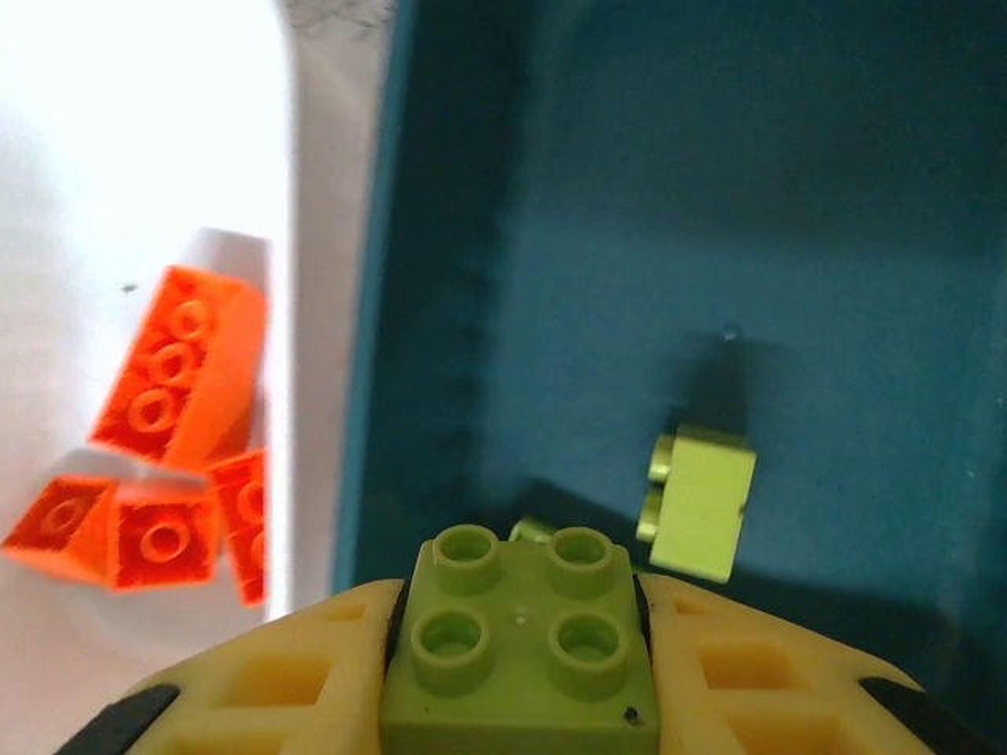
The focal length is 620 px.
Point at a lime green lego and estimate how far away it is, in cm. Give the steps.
Location: (704, 467)
Edge pixels: (650, 492), (741, 512)
Span in the image = sqrt((741 - 650)^2 + (512 - 492)^2) = 93 px
Physical span ≈ 2.4 cm
Distance from the camera = focal length * physical span / span in the image = 620 * 2.4 / 93 = 16.0 cm
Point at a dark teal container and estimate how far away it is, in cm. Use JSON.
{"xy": [711, 213], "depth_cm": 17.3}
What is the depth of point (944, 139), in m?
0.155
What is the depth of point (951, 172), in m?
0.155
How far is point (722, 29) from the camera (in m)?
0.169
